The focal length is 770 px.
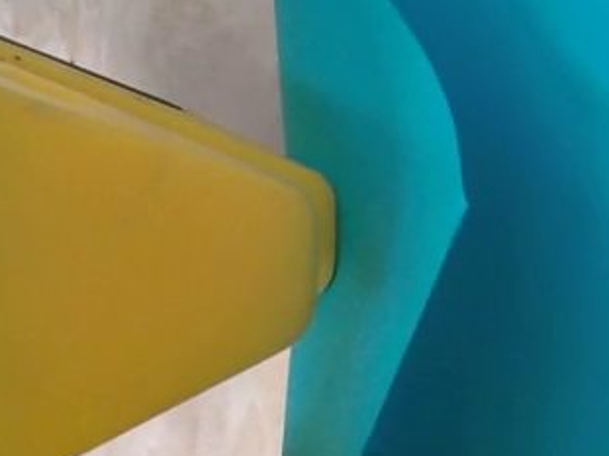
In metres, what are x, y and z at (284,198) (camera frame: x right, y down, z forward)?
(-0.002, -0.003, 0.072)

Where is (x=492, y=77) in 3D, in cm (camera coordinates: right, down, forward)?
(2.3, -1.9, 9.7)

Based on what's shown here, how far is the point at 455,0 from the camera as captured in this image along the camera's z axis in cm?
10.3

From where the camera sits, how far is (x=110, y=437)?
65mm

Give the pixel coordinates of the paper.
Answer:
(392, 198)

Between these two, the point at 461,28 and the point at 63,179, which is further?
the point at 461,28

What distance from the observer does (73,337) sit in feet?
0.204

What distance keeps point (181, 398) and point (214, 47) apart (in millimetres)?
105

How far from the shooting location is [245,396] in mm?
133

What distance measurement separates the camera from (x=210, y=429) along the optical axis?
0.141 m

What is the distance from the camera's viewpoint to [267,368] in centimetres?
13.0

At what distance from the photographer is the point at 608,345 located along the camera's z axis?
8.1cm

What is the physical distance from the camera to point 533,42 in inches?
3.66

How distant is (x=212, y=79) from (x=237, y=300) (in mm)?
95

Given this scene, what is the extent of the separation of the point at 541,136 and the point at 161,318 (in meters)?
0.050

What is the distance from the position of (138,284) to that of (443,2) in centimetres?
6.3

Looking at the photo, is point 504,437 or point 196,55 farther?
point 196,55

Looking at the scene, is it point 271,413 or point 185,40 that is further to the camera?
point 185,40
